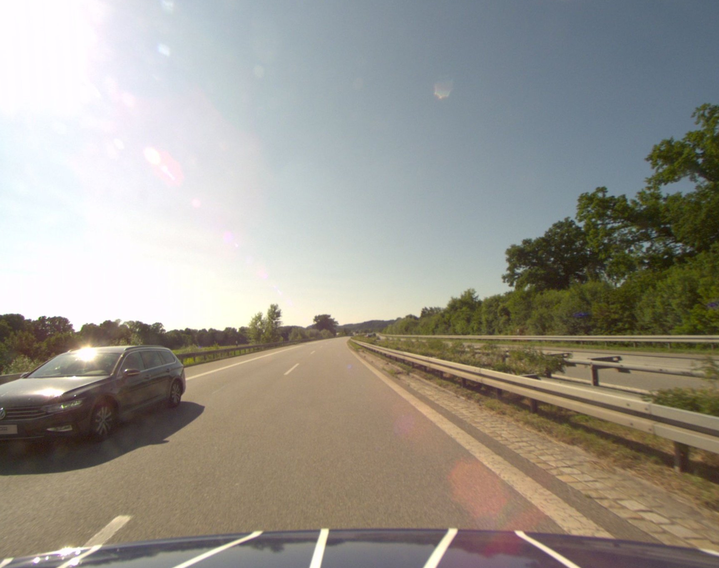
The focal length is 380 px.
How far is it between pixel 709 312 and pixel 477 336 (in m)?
24.2

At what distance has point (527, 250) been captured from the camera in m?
66.4

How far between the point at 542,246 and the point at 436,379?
60554 mm

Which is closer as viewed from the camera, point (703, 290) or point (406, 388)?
point (406, 388)

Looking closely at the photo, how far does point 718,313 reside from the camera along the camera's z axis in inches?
765

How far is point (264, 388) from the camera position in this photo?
1155 cm

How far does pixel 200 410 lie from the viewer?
8.24 m

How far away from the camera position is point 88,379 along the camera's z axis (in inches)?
271

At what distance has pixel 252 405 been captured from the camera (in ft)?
28.8

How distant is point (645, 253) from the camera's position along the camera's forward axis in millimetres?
43155

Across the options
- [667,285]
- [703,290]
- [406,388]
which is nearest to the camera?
[406,388]

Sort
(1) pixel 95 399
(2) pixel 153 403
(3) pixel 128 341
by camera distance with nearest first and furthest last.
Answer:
1. (1) pixel 95 399
2. (2) pixel 153 403
3. (3) pixel 128 341

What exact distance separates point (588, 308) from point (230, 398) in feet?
94.4

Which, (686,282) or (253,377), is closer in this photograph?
(253,377)

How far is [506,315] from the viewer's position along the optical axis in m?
43.5

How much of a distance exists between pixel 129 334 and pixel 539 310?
3683 centimetres

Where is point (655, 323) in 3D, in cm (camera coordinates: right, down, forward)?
(1673, 246, 2327)

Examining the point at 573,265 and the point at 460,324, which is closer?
the point at 460,324

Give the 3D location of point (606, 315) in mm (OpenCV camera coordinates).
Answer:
(16493, 2350, 27295)

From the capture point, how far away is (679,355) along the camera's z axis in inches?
707

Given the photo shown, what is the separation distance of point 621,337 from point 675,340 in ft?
10.5

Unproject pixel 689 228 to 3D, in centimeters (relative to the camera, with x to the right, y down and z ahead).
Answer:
(2547, -395, 3322)

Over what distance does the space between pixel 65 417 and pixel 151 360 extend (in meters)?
2.55
